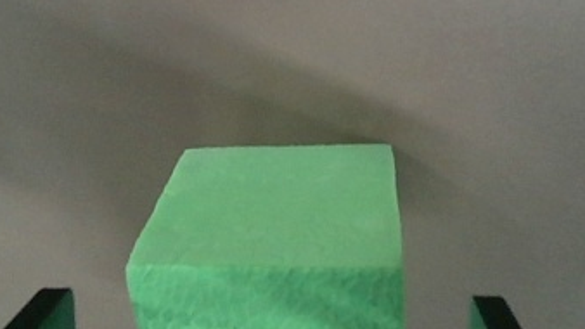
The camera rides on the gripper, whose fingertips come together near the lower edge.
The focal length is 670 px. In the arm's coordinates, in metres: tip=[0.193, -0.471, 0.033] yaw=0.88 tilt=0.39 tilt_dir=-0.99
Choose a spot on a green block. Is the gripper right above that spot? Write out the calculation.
Green block: pixel (277, 328)
Where the gripper would land: (273, 326)
Offset right in the image ~ 0.005 m
Offset up in the image ~ 0.019 m
Image right, in the arm's axes = (cos(yaw), sin(yaw)) = (cos(0.88), sin(0.88)) = (0.637, 0.771)
Image up, in the arm's axes = (-sin(yaw), cos(yaw)) = (-0.771, 0.637)
Move = offset right * image right + offset up * image up = 0.005 * (0.637, 0.771) + 0.019 * (-0.771, 0.637) = (-0.011, 0.016) m
New position = tip + move = (0.193, -0.471) + (-0.011, 0.016) = (0.182, -0.455) m
Distance to move = sqrt((-0.011)**2 + 0.016**2) = 0.019 m
Lined up (within 0.02 m)? 0.019 < 0.02, so yes
